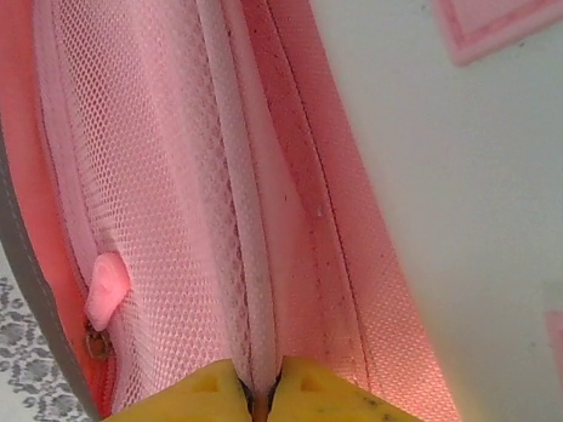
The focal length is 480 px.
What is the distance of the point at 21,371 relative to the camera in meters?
0.623

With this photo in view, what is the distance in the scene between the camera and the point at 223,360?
8.5 cm

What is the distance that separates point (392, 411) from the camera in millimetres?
71

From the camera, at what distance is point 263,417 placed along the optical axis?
0.073m

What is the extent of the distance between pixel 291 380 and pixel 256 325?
0.42 inches

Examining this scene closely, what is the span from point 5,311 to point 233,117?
0.669 m

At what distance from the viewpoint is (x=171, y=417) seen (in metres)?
0.070

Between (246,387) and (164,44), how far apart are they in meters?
0.062

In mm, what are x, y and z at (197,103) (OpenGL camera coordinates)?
(-15, 19, -84)

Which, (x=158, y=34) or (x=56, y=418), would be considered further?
(x=56, y=418)

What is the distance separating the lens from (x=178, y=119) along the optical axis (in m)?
0.086

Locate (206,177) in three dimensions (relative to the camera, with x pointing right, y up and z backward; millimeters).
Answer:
(-13, 6, -84)

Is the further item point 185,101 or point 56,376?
point 56,376

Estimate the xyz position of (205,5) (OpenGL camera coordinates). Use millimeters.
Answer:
(-13, 36, -83)

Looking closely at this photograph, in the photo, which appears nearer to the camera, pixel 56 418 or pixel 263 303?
pixel 263 303

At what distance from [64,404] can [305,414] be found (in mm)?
685

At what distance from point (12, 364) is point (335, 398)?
68.2 cm

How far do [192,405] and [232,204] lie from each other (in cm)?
3.3

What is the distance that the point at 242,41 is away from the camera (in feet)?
0.282

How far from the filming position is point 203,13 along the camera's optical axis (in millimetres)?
83

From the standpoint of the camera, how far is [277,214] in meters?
0.090
